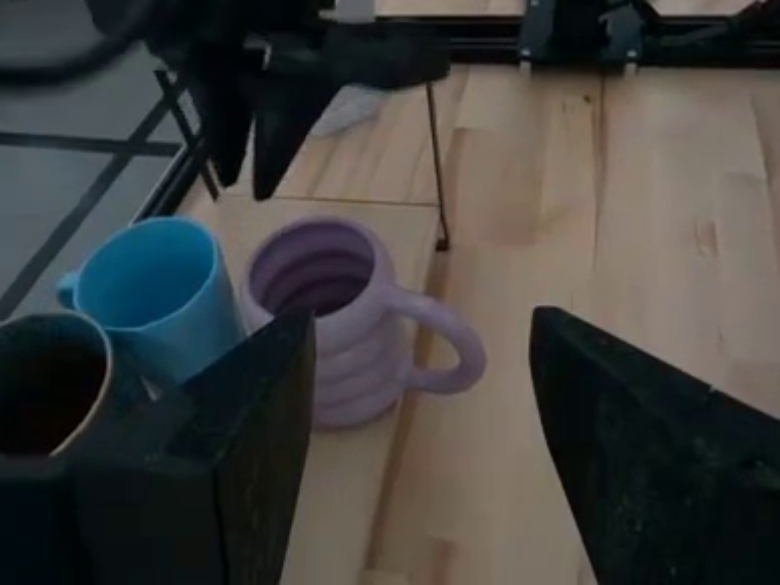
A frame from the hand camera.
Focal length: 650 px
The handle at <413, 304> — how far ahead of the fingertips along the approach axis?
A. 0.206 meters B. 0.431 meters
A.
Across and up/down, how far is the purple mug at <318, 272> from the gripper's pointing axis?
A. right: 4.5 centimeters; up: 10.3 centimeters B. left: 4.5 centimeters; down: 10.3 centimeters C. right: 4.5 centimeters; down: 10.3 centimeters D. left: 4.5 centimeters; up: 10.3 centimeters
B.
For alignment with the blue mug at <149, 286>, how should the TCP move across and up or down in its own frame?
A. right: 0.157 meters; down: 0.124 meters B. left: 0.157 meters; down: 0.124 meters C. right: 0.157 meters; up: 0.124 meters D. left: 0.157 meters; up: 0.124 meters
B.
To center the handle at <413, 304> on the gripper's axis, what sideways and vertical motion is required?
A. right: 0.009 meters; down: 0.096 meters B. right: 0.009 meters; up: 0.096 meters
A.
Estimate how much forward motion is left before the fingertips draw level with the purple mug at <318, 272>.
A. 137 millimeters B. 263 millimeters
B.
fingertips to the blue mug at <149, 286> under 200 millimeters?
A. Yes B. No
B.
